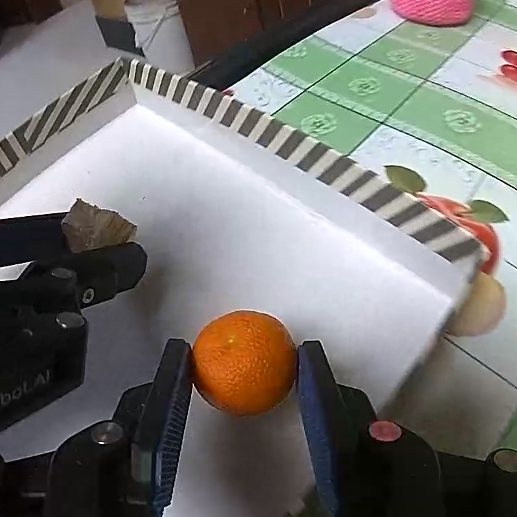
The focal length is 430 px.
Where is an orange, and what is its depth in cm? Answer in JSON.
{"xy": [246, 371], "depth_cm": 11.2}
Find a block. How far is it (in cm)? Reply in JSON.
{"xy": [97, 228], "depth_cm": 15.8}
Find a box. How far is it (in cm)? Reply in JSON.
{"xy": [297, 155], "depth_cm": 18.1}
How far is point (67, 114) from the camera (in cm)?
22.7
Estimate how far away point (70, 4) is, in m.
3.022
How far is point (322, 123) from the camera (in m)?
0.239
